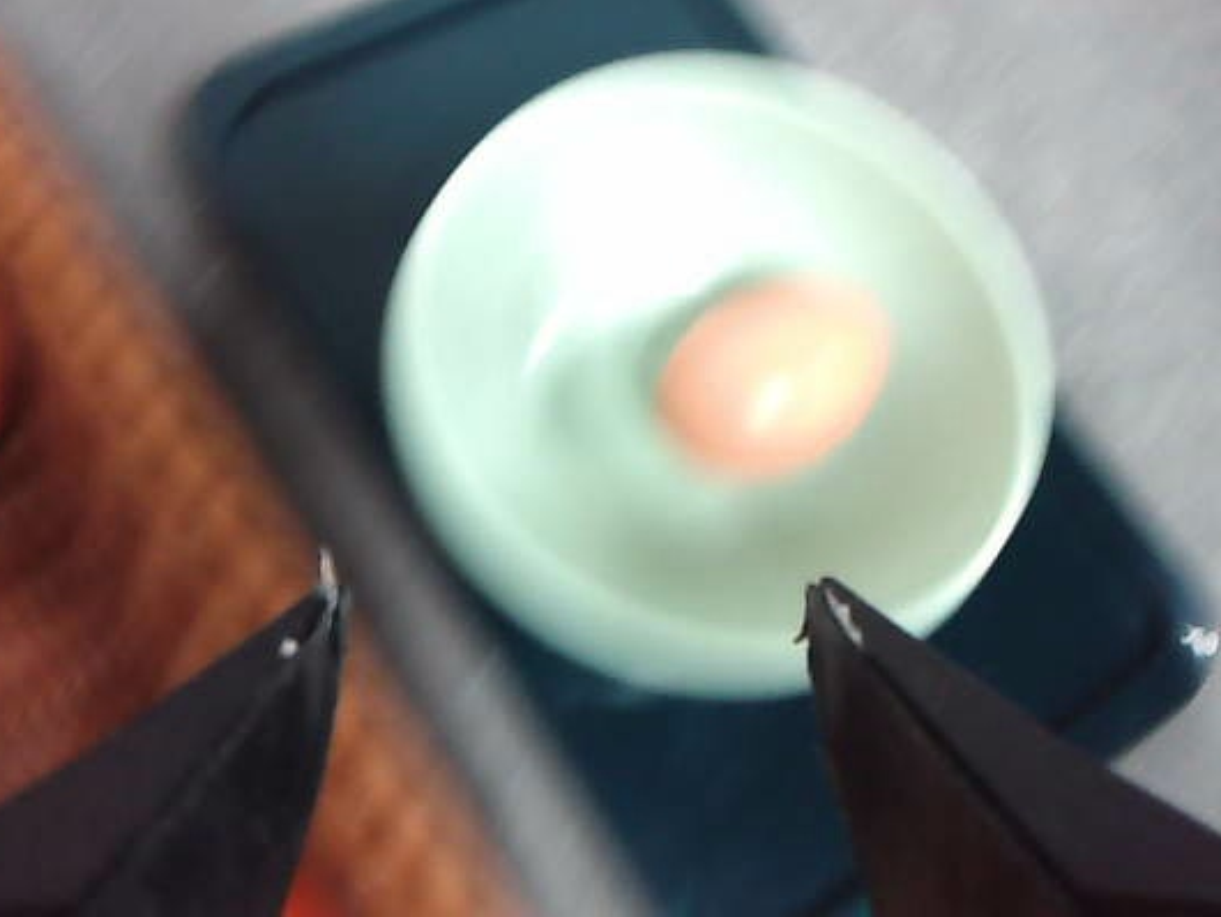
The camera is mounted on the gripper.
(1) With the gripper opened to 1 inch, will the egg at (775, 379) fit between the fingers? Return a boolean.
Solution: false
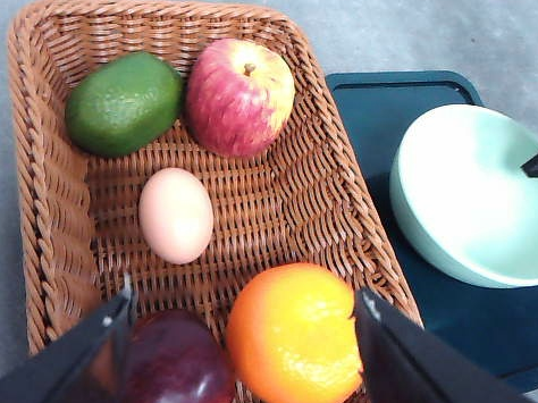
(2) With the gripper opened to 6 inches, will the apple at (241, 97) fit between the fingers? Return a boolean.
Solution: true
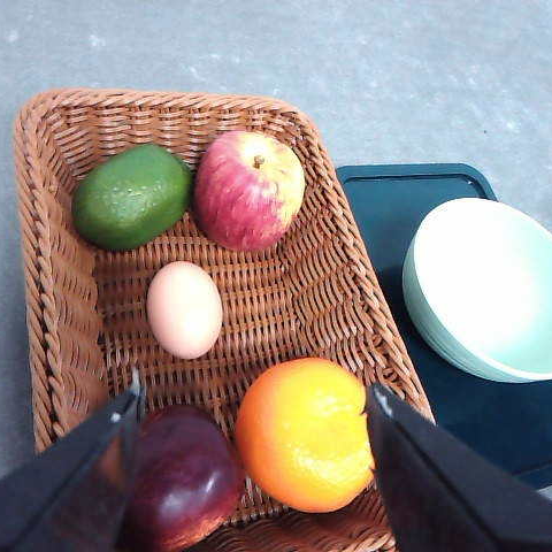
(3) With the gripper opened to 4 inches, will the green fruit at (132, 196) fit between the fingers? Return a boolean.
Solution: true
